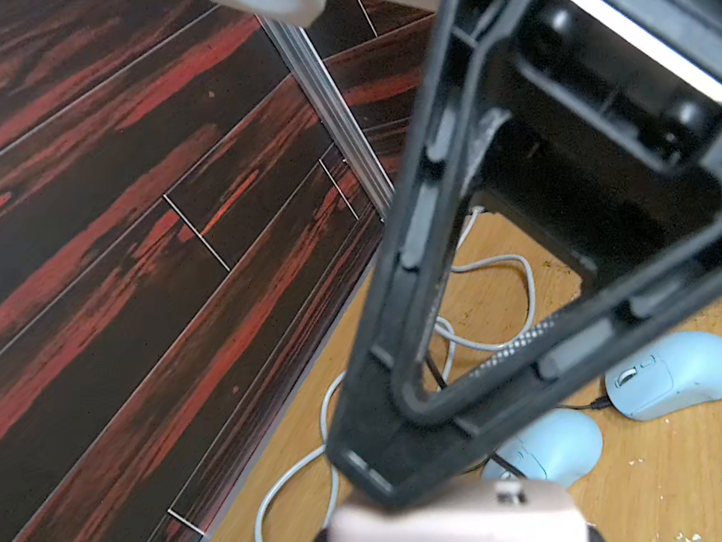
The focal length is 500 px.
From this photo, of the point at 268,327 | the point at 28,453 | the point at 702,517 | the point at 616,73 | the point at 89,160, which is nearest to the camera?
the point at 616,73

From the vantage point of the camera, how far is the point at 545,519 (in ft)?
0.209

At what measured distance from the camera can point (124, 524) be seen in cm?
54.7

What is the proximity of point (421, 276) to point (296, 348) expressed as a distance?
0.655m

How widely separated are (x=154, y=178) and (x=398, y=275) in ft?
1.867

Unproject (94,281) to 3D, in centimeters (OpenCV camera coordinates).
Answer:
(-24.9, 0.9, 54.2)

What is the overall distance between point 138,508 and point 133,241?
25.3 centimetres

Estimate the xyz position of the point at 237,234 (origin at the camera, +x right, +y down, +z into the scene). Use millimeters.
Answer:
(-143, -42, 659)

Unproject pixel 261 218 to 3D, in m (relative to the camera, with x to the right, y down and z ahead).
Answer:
(-0.121, -0.063, 0.686)

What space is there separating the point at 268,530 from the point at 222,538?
0.062 m

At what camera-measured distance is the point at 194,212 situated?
621 mm

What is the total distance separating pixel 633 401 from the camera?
1.220ft

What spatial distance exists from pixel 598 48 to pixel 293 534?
20.74 inches

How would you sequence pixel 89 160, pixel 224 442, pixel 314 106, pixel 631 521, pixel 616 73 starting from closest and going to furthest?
pixel 616 73, pixel 631 521, pixel 89 160, pixel 224 442, pixel 314 106

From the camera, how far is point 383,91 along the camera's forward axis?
0.708m

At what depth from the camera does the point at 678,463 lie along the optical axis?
13.52 inches

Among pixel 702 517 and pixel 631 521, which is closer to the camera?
pixel 702 517

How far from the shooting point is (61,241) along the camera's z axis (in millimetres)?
526

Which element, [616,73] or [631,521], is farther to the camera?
[631,521]

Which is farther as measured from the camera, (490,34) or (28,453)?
(28,453)

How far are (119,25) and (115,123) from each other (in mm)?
100

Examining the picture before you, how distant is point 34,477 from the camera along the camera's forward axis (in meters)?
0.498

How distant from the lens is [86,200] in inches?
21.40
